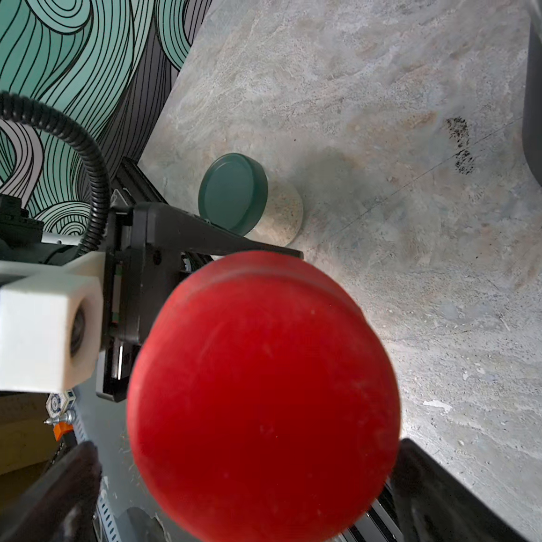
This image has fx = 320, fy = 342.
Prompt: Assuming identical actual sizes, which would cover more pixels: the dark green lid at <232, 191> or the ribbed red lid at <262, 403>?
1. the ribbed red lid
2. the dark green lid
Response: 1

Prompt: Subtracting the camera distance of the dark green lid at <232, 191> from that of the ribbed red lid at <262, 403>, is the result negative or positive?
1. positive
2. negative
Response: 2

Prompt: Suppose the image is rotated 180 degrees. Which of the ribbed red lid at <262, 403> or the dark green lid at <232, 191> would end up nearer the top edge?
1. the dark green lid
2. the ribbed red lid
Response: 2

